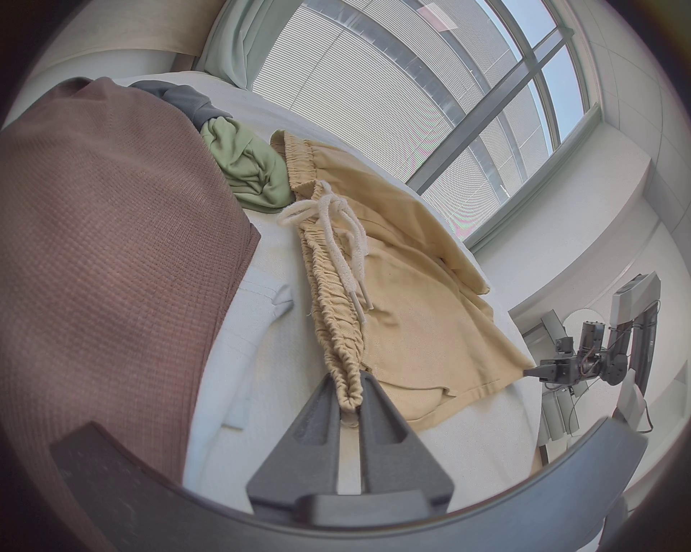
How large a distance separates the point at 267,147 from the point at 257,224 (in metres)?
0.089

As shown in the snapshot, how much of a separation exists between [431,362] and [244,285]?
0.530ft

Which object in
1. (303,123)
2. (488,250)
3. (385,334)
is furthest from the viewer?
(488,250)

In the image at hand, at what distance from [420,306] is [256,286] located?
0.543ft

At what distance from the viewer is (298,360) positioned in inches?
3.90

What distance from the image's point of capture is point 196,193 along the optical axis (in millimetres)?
88

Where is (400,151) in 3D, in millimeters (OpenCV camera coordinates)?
(390, -895, 1138)

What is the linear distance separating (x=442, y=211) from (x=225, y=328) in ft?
5.973

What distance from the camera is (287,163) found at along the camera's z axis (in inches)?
6.53

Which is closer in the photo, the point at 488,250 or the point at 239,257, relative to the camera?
the point at 239,257

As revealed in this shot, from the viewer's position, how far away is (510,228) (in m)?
1.491

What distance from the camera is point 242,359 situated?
75 millimetres

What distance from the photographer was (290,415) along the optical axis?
79 mm

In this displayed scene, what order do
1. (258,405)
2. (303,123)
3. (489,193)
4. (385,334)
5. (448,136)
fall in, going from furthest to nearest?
(489,193), (448,136), (303,123), (385,334), (258,405)

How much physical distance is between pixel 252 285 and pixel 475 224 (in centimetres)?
220.6

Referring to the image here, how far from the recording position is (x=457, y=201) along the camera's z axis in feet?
4.716

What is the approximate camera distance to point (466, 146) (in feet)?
3.308

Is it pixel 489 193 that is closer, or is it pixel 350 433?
pixel 350 433

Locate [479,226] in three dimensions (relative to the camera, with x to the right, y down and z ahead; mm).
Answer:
(1429, -535, 1676)

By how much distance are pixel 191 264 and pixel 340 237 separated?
0.304 ft

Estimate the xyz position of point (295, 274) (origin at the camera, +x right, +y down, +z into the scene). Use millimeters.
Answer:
(-36, -2, 133)

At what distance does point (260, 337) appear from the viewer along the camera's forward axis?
0.284ft
